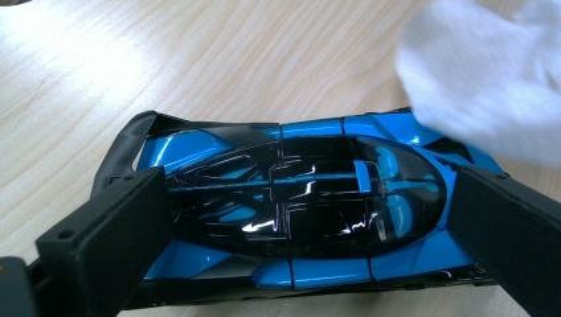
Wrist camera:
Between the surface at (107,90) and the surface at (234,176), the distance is 120 mm.
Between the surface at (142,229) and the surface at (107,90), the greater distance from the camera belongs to the surface at (107,90).
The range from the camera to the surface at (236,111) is 151 mm.
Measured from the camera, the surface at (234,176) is 88 mm away.
